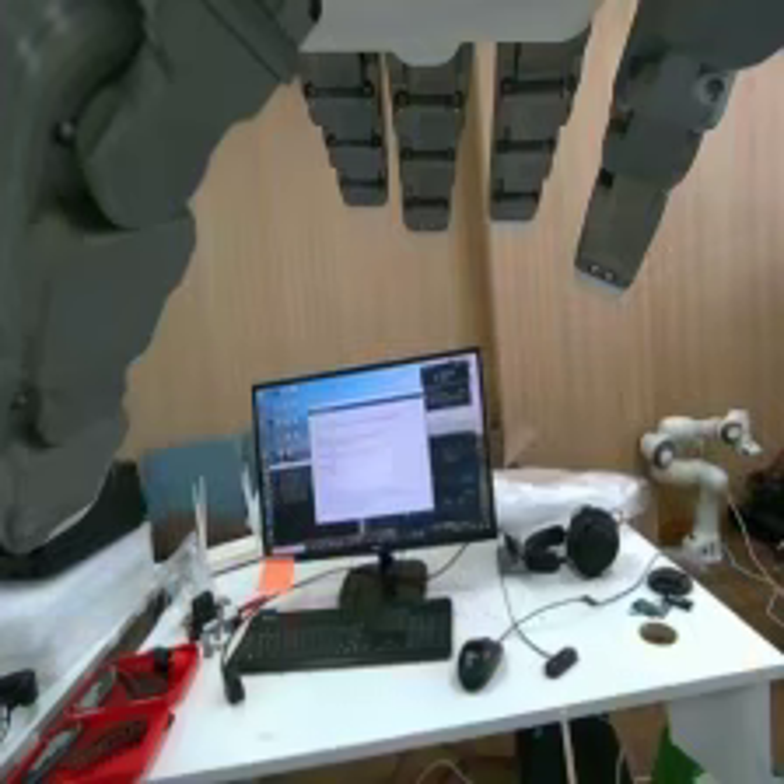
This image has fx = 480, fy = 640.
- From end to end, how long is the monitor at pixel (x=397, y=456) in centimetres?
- 52.7 cm.
